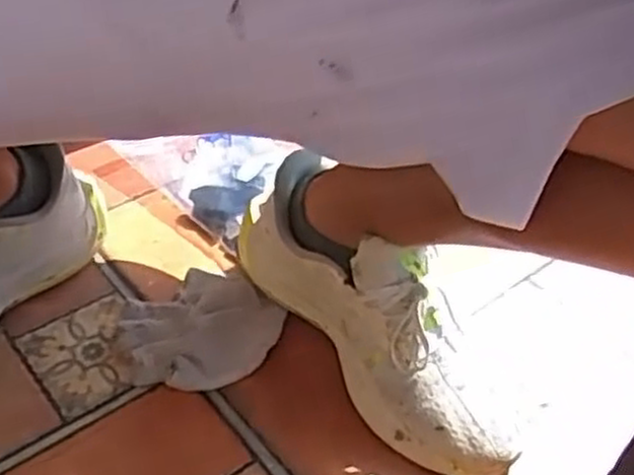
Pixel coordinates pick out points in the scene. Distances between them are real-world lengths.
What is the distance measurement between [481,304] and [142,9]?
0.449m

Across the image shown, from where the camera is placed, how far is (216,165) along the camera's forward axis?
2.459 feet

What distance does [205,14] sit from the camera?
12.88 inches

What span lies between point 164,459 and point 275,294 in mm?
156

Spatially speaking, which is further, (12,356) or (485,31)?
(12,356)

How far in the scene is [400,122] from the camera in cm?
33.8

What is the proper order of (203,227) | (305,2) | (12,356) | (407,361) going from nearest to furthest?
1. (305,2)
2. (407,361)
3. (12,356)
4. (203,227)

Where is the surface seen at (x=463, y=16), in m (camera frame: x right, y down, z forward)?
(0.052, -0.079, 0.272)

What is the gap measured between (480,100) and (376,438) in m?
0.334

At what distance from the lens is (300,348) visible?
61.1 cm

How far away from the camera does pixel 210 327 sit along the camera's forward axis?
23.77 inches

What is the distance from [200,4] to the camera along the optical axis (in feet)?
1.063

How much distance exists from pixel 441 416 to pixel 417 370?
0.115 ft

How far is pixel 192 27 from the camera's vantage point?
0.334 m

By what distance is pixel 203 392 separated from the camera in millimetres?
577

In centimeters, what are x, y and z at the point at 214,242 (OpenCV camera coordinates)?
(-9.4, 0.4, 68.9)

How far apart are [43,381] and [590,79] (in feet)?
1.544

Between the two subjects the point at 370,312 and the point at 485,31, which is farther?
the point at 370,312

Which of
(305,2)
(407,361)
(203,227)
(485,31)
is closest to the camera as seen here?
(485,31)

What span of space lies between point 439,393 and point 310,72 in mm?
279

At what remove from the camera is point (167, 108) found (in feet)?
1.302

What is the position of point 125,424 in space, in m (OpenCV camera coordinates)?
(-0.141, 0.138, 0.553)

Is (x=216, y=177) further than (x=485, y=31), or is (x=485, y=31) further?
(x=216, y=177)
